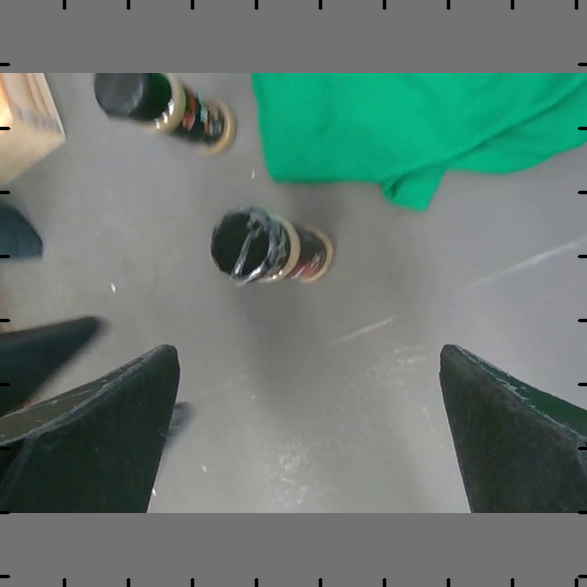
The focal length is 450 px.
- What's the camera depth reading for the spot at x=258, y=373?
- Roughly 0.364 meters
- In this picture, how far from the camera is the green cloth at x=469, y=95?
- Roughly 0.279 meters
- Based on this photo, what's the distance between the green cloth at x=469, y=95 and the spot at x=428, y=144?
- Roughly 0.040 meters
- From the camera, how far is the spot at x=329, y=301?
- Roughly 0.338 meters
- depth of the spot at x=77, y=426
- Roughly 0.091 meters
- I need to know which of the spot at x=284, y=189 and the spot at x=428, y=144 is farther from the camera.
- The spot at x=284, y=189
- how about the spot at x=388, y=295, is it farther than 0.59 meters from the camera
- No
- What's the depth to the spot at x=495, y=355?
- Roughly 0.295 meters
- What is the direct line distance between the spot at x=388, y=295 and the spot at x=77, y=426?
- Roughly 0.256 meters
